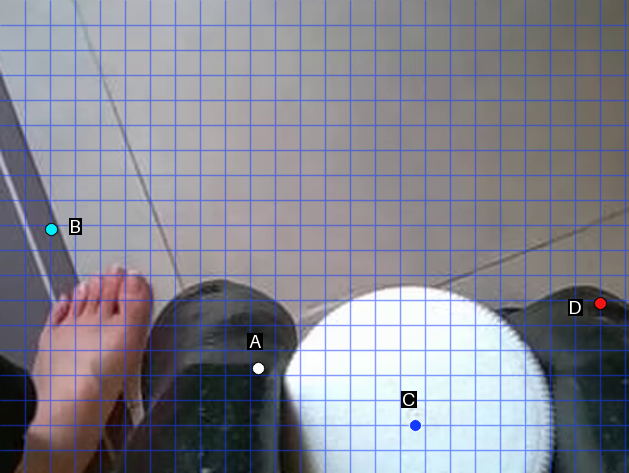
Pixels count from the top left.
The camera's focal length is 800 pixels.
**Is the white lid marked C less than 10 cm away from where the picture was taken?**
yep

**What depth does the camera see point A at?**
Maybe 7.5 cm.

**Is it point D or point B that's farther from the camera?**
It would be point B.

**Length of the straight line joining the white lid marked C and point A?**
Estimated: 1.6 cm.

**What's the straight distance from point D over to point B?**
It comes to 68.3 cm.

